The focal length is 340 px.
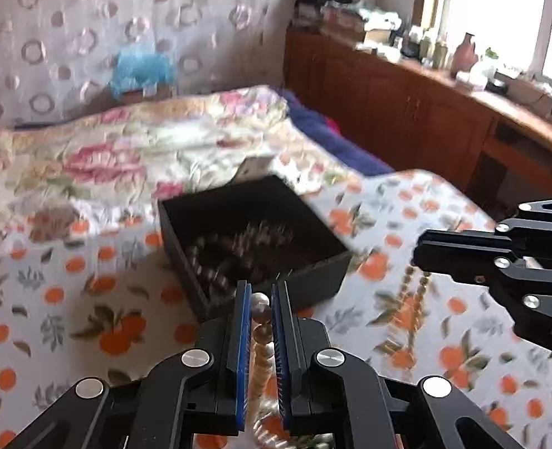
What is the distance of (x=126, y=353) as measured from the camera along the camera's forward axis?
0.237 metres

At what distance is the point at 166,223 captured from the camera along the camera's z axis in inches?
10.87

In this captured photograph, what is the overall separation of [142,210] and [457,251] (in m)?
0.722

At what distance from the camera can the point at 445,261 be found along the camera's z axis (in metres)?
0.157

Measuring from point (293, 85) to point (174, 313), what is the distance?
216.7 cm

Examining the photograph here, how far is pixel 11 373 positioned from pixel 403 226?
17.04 inches

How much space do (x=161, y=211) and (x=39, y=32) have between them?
6.063ft

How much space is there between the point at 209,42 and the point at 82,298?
1976 millimetres

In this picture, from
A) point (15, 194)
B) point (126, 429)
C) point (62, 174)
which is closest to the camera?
point (126, 429)

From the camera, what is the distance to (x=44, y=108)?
1.574 meters

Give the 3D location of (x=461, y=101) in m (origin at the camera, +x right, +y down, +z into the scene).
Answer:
(0.766, -0.489, 1.193)

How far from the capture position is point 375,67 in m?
1.541

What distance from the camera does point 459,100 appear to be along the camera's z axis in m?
1.203

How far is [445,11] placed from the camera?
61.50 inches

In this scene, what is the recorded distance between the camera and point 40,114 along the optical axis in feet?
5.181

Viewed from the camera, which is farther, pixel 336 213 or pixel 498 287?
pixel 336 213

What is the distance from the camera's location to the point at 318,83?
1962 mm

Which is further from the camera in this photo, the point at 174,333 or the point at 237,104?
the point at 237,104

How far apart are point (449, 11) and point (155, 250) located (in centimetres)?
211.2

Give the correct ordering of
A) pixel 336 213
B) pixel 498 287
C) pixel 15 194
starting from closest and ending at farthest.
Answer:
pixel 498 287, pixel 336 213, pixel 15 194

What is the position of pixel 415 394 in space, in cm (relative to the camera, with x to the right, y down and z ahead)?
(3.3, 4.0, 7.0)

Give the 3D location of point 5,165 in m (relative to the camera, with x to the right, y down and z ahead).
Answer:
(-0.915, -0.188, 0.886)
